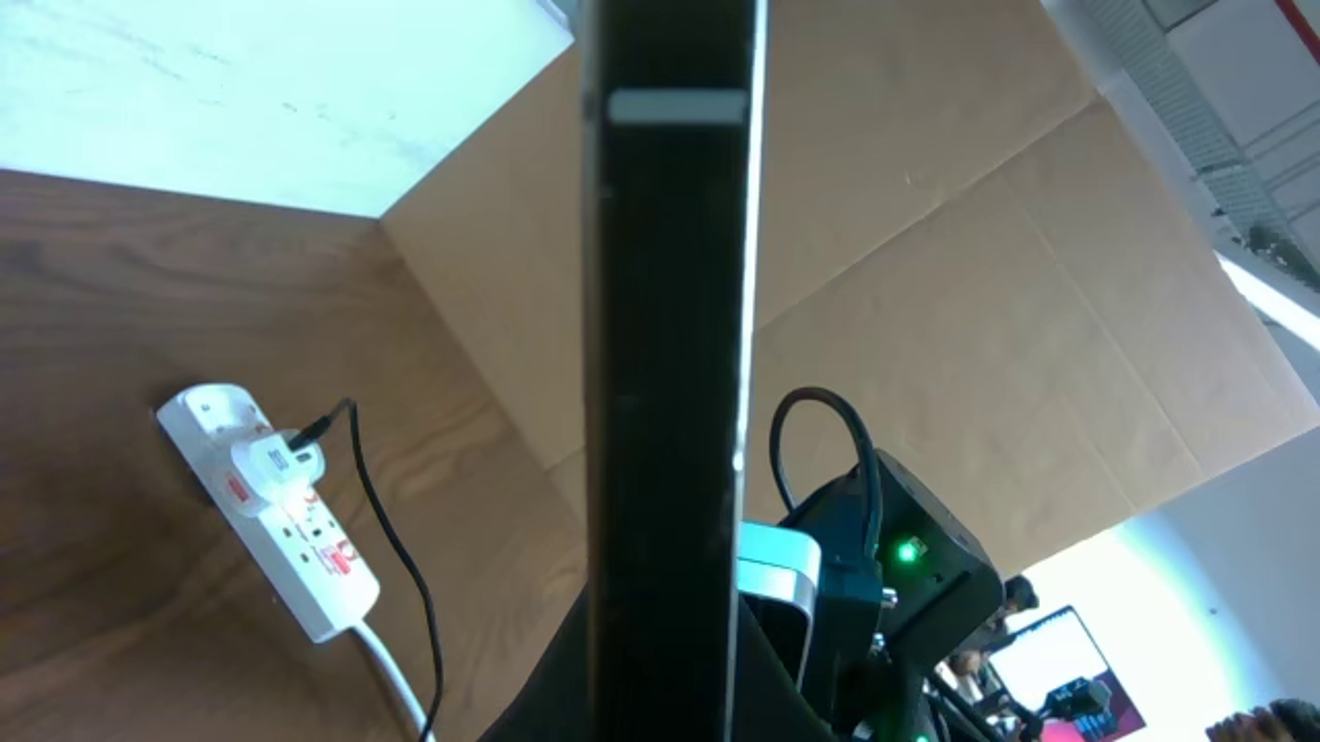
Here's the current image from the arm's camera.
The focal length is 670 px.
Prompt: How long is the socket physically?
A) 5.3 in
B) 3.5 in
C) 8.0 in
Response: C)

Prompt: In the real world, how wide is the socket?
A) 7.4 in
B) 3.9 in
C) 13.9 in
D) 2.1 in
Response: D)

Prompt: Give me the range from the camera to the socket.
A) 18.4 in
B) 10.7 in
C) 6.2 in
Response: A)

